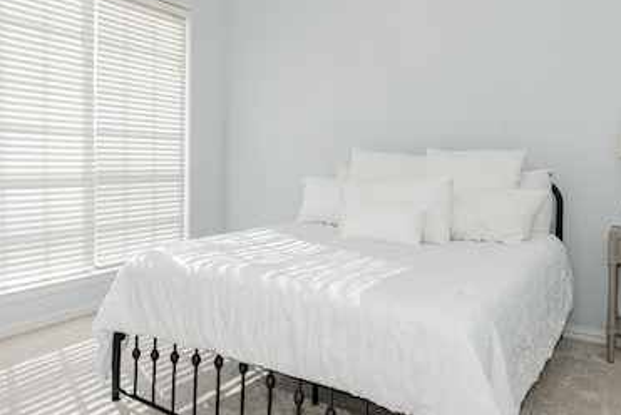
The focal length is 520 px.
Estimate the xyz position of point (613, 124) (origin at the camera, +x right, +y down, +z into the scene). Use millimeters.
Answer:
(1792, -503, 3162)

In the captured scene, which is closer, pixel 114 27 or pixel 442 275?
pixel 442 275

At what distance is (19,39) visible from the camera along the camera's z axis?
9.93ft

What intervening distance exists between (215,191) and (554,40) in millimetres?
2913

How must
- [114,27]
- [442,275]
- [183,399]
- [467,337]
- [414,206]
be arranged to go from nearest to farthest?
[467,337] < [442,275] < [183,399] < [414,206] < [114,27]

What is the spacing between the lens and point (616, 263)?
2.89 metres

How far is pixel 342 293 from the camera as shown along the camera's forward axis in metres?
1.76

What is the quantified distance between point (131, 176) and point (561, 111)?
301cm

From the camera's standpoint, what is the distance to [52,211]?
3325mm

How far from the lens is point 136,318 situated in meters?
2.25

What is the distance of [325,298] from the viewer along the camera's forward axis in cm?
176

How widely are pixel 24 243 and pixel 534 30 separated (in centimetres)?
351

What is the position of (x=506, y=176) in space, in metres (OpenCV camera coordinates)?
(1.15, -0.19, 3.12)

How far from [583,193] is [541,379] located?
120cm

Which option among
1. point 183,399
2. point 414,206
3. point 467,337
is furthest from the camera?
point 414,206

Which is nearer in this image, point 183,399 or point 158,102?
point 183,399

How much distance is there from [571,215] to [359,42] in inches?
76.1

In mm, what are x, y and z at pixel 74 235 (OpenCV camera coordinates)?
(-1630, 185, 3494)

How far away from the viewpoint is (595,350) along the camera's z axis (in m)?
3.18

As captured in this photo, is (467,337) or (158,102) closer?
(467,337)

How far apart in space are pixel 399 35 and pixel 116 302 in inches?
108

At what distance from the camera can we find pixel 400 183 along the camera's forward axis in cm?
296

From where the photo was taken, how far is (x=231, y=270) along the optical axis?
2020mm
